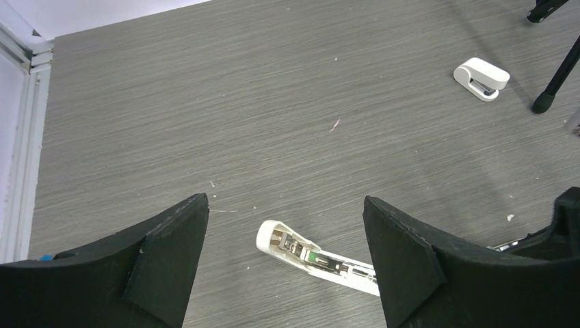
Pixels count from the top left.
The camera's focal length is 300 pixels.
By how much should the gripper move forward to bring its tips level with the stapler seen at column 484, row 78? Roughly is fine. around 26cm
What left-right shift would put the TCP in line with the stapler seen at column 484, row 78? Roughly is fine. 27cm right
